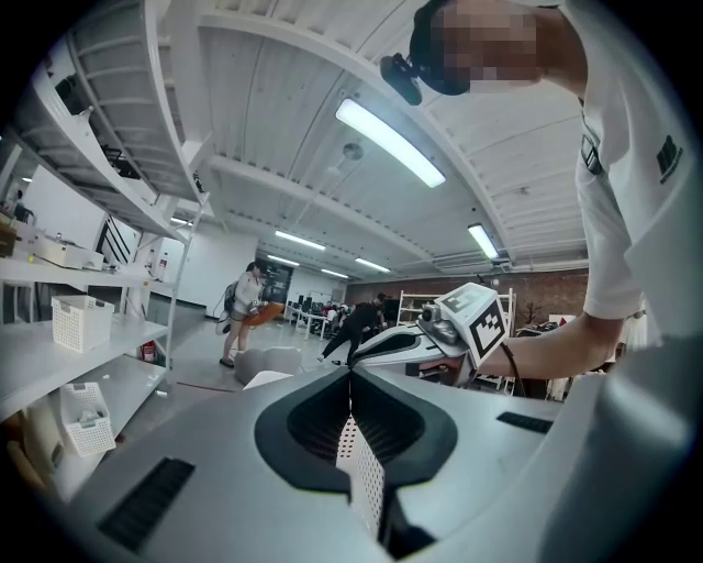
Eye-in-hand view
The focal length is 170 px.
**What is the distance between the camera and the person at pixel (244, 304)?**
6.6 ft

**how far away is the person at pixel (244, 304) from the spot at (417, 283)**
15.4 ft

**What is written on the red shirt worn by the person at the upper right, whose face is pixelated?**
The shirt worn by that person is white, not red.

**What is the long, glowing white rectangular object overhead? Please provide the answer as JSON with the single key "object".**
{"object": "ceiling light"}

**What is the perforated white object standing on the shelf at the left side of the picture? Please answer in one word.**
Basket

